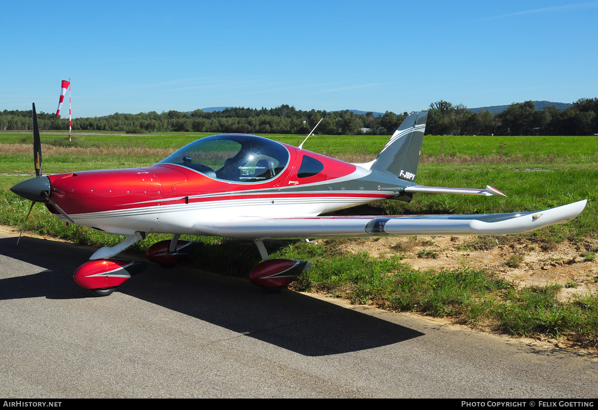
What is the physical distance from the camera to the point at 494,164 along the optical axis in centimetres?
1706

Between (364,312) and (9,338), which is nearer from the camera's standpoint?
(9,338)

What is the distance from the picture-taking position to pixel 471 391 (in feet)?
9.86

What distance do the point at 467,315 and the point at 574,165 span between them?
1231 centimetres

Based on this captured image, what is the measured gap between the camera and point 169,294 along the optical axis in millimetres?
5402

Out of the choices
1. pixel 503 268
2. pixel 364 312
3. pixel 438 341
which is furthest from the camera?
pixel 503 268

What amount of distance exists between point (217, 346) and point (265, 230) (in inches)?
60.5

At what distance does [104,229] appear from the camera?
205 inches

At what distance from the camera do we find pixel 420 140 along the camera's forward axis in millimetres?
8906

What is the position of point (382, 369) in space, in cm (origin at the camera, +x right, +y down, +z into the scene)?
(65, 128, 338)

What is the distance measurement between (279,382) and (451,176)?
9.04 metres

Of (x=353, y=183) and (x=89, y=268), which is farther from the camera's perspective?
(x=353, y=183)

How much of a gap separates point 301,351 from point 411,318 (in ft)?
4.87

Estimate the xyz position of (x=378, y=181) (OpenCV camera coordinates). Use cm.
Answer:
(140, -42, 765)

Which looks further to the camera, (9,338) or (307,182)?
(307,182)

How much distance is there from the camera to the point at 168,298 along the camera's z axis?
17.1ft

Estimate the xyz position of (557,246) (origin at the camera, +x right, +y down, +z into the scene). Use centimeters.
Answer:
(374, 60, 626)

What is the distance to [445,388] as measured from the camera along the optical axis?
10.0 feet

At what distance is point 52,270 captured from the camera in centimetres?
644

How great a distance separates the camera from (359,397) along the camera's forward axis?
2928mm

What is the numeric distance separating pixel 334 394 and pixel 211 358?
113 centimetres

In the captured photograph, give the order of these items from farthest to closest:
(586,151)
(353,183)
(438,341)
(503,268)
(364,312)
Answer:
(586,151) > (353,183) > (503,268) > (364,312) > (438,341)

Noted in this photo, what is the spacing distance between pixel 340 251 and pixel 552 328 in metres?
3.49
